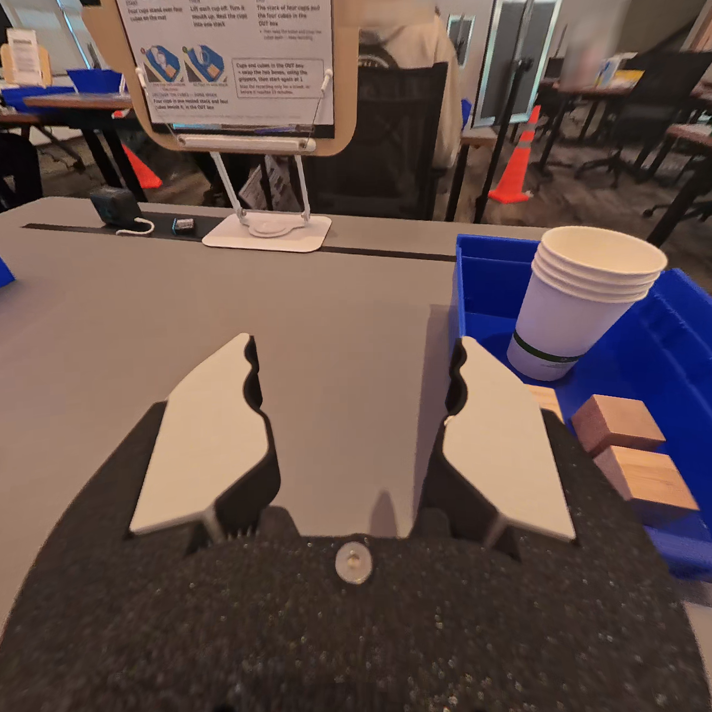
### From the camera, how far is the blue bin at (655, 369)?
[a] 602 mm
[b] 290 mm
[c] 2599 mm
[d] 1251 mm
[b] 290 mm

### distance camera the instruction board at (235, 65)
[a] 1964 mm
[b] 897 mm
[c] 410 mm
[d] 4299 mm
[c] 410 mm

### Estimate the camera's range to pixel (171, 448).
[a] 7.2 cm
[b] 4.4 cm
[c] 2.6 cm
[a] 7.2 cm

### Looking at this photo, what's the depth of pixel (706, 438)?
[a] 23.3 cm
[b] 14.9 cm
[a] 23.3 cm

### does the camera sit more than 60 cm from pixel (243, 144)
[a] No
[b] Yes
[a] No

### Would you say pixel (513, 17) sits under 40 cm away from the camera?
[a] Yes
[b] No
[b] No

